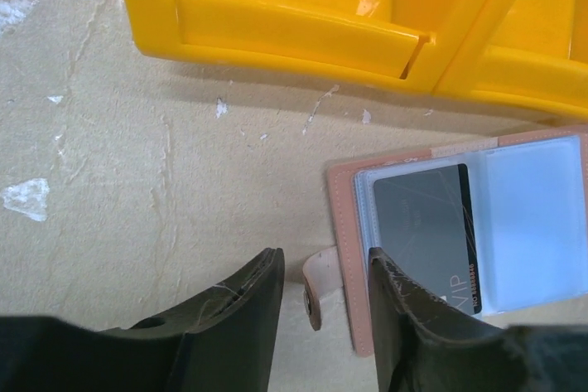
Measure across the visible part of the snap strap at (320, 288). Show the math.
Actual size ~ 1.9 cm
Endpoints: (304, 291), (341, 286)
Size in the image = sqrt((341 - 304)**2 + (291 - 286)**2) = 37 px
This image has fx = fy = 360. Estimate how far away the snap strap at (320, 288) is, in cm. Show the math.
Depth = focal length * actual size / size in the image = 360 * 1.9 / 37 = 18.5 cm
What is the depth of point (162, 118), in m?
0.15
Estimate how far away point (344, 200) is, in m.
0.18
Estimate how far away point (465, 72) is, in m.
0.16
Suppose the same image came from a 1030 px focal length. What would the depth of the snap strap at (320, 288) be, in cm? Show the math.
Depth = focal length * actual size / size in the image = 1030 * 1.9 / 37 = 52.9 cm
